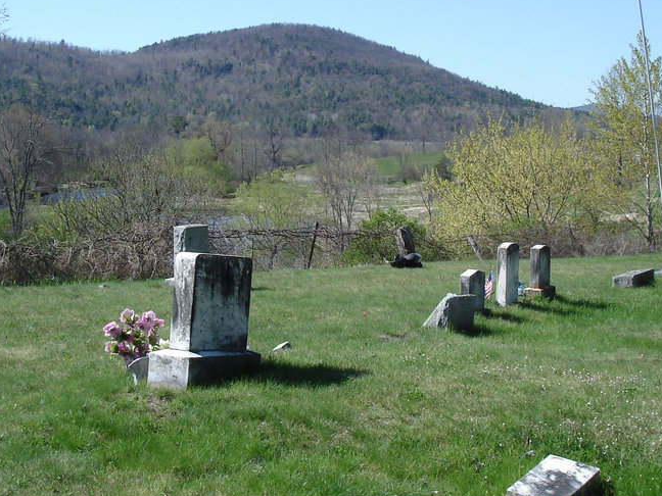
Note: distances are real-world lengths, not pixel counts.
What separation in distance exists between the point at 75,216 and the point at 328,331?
2012cm

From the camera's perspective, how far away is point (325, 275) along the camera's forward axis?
1760cm

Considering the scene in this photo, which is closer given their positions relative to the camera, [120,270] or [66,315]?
[66,315]

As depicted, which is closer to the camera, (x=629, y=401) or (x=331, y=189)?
(x=629, y=401)

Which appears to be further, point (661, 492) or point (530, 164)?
point (530, 164)

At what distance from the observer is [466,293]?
1131cm

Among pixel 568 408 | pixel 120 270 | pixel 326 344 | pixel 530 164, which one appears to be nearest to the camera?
pixel 568 408

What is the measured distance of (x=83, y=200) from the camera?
28294 mm

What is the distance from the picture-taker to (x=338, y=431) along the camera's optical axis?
5820mm

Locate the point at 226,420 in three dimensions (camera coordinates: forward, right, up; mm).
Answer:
(5885, -848, -1404)

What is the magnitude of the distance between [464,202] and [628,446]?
24.8 meters

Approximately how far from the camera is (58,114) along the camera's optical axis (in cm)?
7052

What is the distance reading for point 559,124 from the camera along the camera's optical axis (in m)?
34.0

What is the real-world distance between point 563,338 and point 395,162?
70190mm

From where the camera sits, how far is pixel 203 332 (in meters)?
6.98

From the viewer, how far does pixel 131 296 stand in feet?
46.4

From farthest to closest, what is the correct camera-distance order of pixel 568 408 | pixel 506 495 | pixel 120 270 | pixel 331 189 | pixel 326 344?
pixel 331 189 → pixel 120 270 → pixel 326 344 → pixel 568 408 → pixel 506 495

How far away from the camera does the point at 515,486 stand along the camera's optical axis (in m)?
4.69

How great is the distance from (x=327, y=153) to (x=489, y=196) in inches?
1496

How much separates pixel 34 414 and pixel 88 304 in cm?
722

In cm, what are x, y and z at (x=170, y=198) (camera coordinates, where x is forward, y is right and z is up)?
(3208, -711, 219)

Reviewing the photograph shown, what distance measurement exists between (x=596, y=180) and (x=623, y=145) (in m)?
2.64

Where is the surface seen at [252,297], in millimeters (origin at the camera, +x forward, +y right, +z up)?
(13739, -1479, -938)
